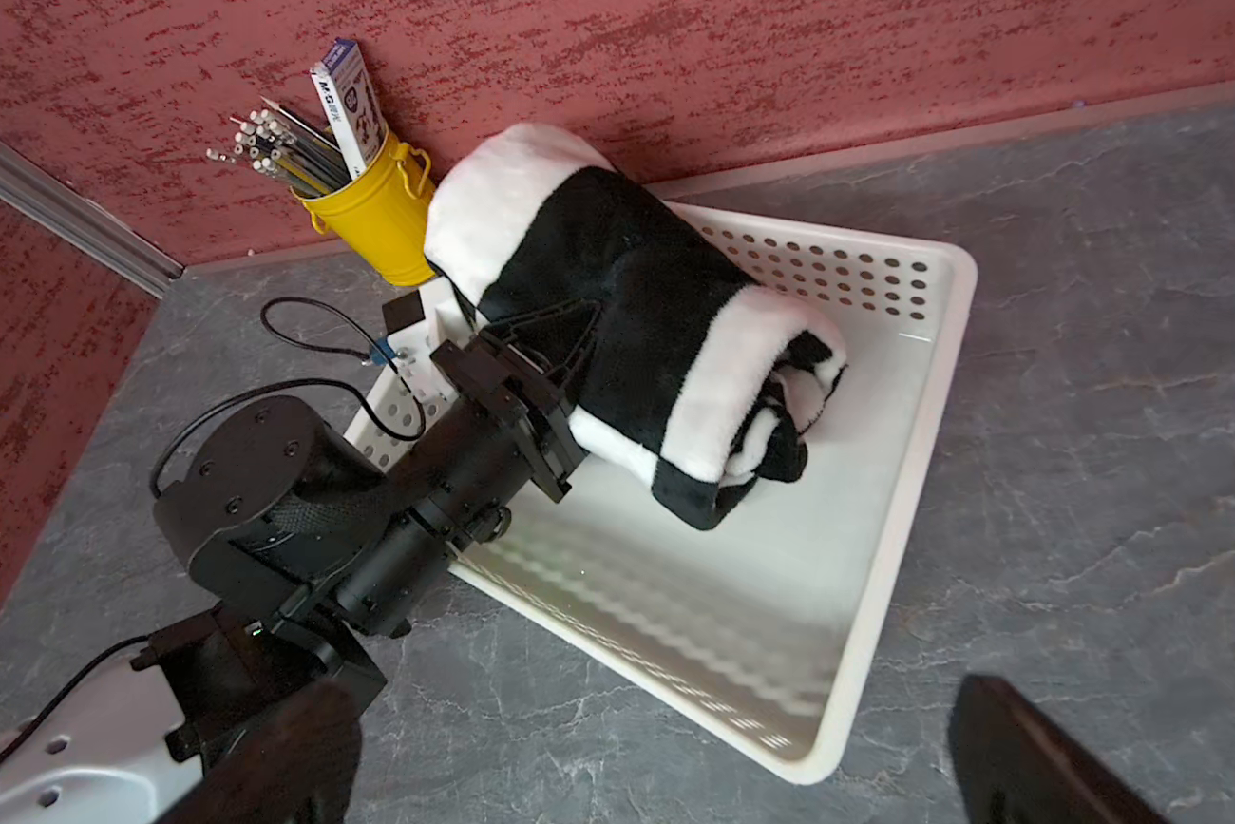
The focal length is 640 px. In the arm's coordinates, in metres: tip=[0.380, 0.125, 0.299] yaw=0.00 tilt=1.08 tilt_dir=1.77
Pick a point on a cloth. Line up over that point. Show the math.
Cloth: pixel (709, 379)
Going straight down, the gripper lands at: (823, 778)
Offset right in the picture ~ -0.027 m
Offset up in the picture ~ 0.155 m
Picture right, in the arm's axes = (cos(yaw), sin(yaw)) = (cos(0.00), sin(0.00)) = (1.000, 0.000)
Picture up, in the arm's axes = (-sin(yaw), cos(yaw)) = (0.000, 1.000)
Move = offset right * picture right + offset up * picture up = -0.027 * (1.000, 0.000) + 0.155 * (0.000, 1.000) = (-0.027, 0.155) m
Goal = tip + move = (0.380, 0.125) + (-0.027, 0.155) = (0.353, 0.280) m
Distance to move = sqrt((-0.027)**2 + 0.155**2) = 0.157 m
Lined up before moving (within 0.02 m)? 0.157 >= 0.02, so no
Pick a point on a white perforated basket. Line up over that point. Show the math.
White perforated basket: pixel (734, 617)
Going straight down, the gripper lands at: (823, 778)
Offset right in the picture ~ -0.048 m
Offset up in the picture ~ 0.077 m
Picture right, in the arm's axes = (cos(yaw), sin(yaw)) = (cos(0.00), sin(0.00)) = (1.000, 0.000)
Picture up, in the arm's axes = (-sin(yaw), cos(yaw)) = (0.000, 1.000)
Move = offset right * picture right + offset up * picture up = -0.048 * (1.000, 0.000) + 0.077 * (0.000, 1.000) = (-0.048, 0.077) m
Goal = tip + move = (0.380, 0.125) + (-0.048, 0.077) = (0.332, 0.202) m
Distance to move = sqrt((-0.048)**2 + 0.077**2) = 0.091 m
Lined up before moving (within 0.02 m)? 0.091 >= 0.02, so no
